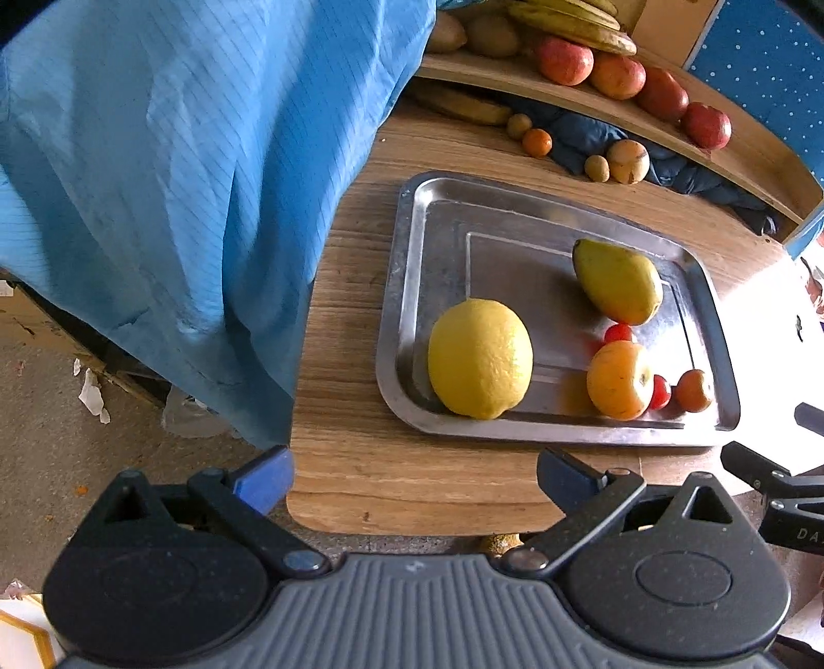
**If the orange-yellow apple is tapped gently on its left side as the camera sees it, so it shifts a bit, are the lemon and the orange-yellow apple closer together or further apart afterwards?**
further apart

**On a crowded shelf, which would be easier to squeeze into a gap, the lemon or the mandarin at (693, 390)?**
the mandarin

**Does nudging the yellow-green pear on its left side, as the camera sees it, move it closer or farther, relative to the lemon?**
farther

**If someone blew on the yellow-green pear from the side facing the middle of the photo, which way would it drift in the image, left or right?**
right

